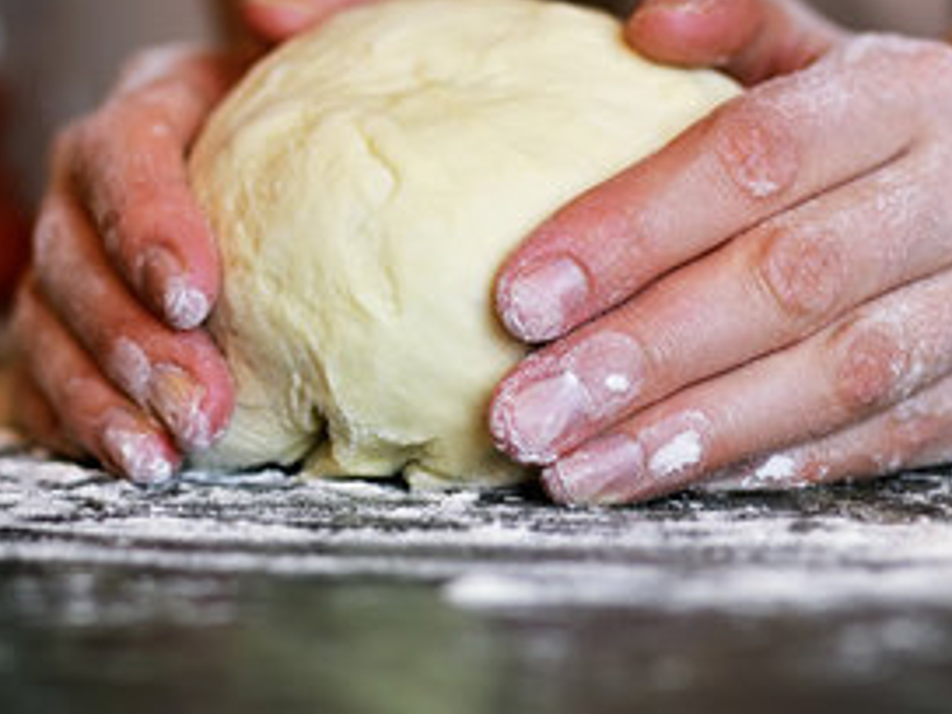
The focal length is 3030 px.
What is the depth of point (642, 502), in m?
0.53
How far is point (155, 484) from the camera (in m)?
0.56
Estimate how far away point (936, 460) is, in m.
0.56
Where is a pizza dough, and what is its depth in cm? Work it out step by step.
Pixel: (407, 215)
Opposite edges: (239, 467), (547, 5)
Size in pixels = √((547 − 239)² + (467 − 5)²) = 555 px
Actual size ≈ 10.2 cm
Depth = focal length × actual size ÷ size in pixels = 3030 × 10.2 ÷ 555 = 55.7 cm
